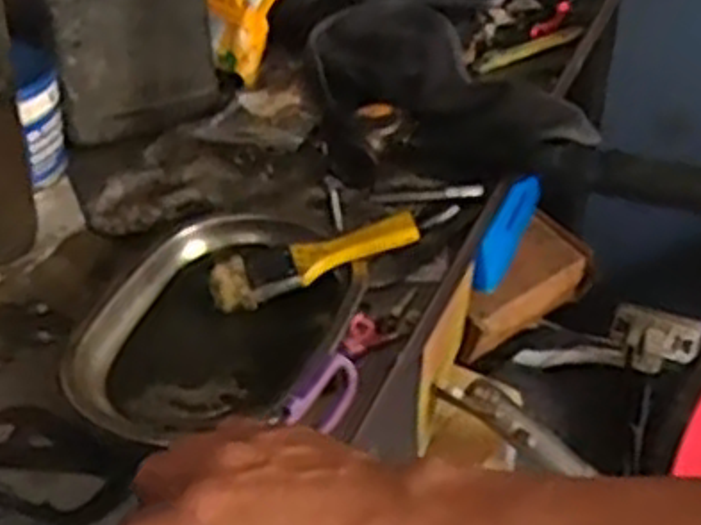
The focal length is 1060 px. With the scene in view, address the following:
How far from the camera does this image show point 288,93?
0.87 m

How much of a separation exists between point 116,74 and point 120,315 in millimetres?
230

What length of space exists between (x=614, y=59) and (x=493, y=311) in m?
0.34

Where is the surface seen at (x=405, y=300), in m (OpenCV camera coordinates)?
(0.037, 0.026, 0.712)

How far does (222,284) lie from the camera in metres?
0.70

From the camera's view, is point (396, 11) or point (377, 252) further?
point (396, 11)

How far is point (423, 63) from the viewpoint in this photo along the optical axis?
2.895 ft

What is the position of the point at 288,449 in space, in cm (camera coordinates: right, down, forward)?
(-2.8, 8.5, 48.3)

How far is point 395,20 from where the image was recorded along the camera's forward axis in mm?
906

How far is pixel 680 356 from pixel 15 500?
109.5cm

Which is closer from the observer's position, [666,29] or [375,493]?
[375,493]

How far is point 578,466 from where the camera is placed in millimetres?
1103

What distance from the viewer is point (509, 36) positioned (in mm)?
1015

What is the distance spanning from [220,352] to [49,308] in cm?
12.3

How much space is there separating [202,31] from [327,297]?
0.27 m

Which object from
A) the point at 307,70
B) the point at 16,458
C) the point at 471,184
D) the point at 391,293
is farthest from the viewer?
the point at 307,70

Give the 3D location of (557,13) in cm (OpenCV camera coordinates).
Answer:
(20.0, -24.0, 102.0)

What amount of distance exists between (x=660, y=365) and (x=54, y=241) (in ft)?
3.21

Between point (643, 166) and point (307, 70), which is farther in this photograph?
point (307, 70)

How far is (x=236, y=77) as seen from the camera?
914 millimetres

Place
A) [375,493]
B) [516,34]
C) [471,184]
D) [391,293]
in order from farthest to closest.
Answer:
[516,34] → [471,184] → [391,293] → [375,493]

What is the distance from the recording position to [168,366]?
2.192 ft

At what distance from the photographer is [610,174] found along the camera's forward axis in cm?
75.3
